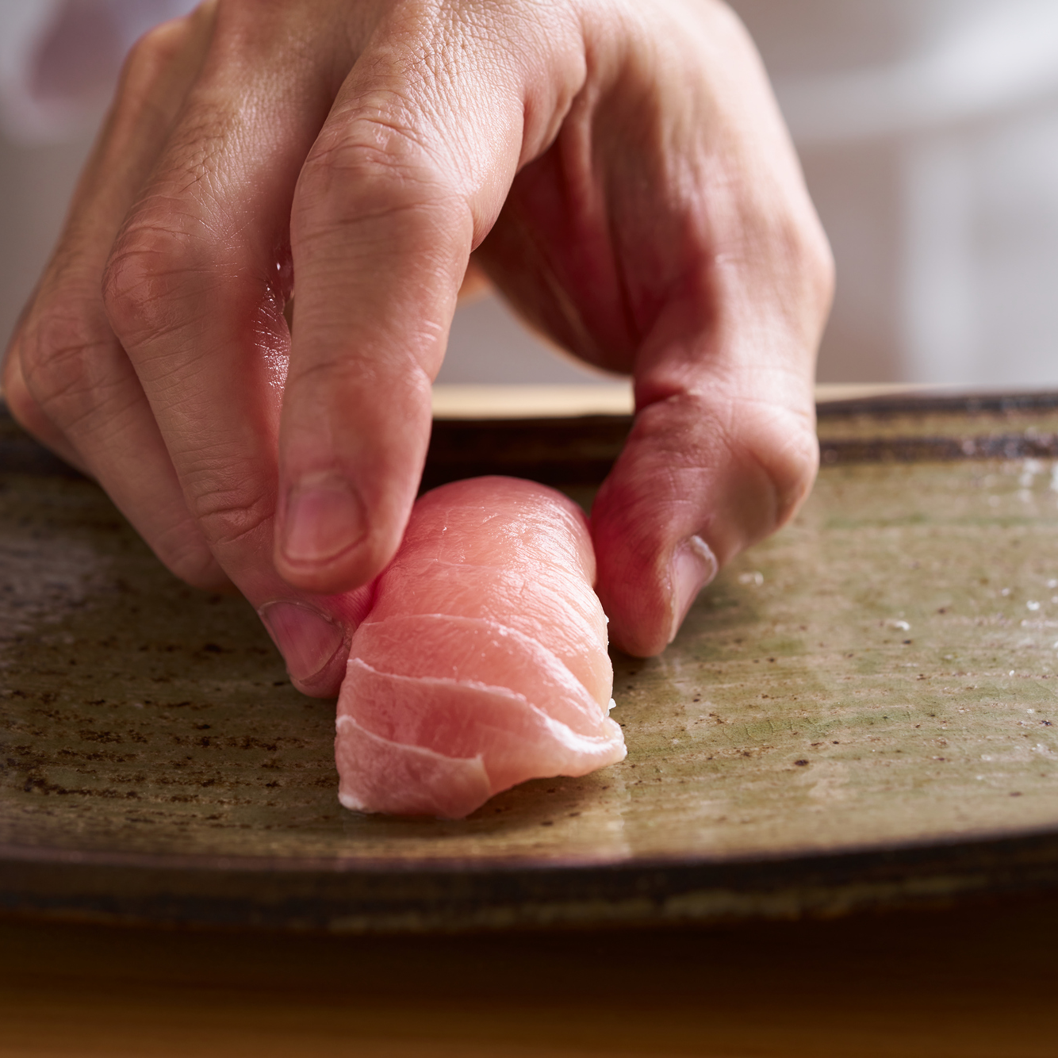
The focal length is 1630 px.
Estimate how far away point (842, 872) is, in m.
0.155
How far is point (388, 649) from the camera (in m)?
0.188
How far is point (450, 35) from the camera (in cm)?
19.8
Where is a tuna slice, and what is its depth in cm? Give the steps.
Position in the image: (476, 655)
Edge pixels: (415, 814), (542, 487)
Apparent size = sqrt((542 - 415)^2 + (814 - 487)^2) = 351 px
Actual size ≈ 4.0 cm
Depth = focal length * actual size / apparent size = 1630 * 4.0 / 351 = 18.6 cm
